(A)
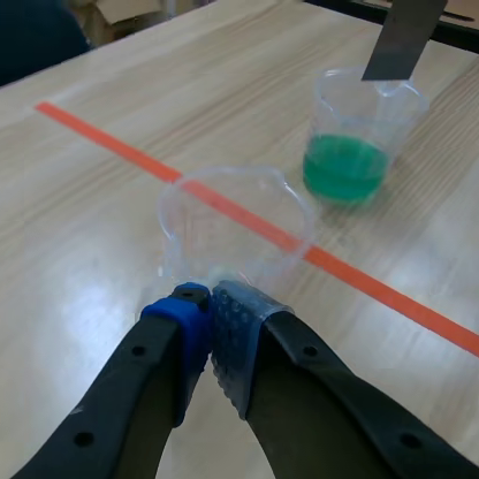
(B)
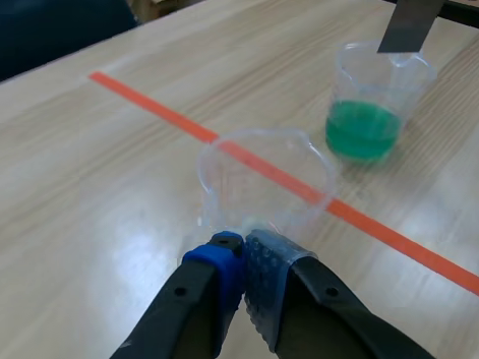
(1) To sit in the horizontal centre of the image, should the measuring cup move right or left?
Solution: left
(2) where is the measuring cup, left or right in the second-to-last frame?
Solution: right
